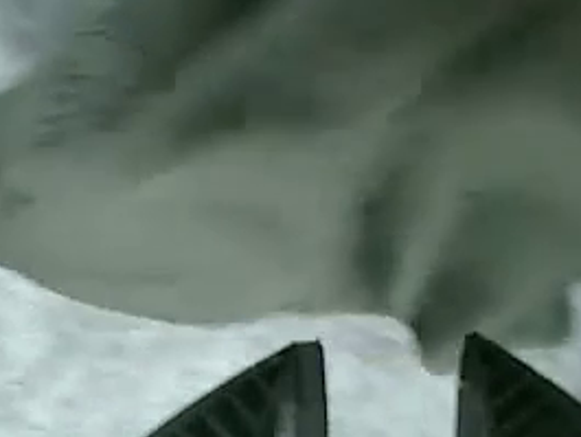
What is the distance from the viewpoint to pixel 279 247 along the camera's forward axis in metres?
0.191

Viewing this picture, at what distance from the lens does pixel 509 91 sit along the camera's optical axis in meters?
0.178

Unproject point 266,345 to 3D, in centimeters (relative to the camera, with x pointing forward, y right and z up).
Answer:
(22.0, -0.5, -2.8)

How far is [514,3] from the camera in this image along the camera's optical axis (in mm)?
175

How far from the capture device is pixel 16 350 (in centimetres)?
22.5

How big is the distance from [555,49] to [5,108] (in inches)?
4.06

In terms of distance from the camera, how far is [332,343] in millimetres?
219

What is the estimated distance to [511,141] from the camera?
182mm

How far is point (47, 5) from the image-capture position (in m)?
0.194

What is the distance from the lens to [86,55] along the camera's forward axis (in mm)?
189

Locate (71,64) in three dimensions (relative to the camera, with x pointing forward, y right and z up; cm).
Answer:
(19.2, -4.1, 2.9)

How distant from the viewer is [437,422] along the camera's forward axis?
22.5 cm

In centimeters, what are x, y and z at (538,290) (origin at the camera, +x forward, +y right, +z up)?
(20.1, 5.1, -1.5)
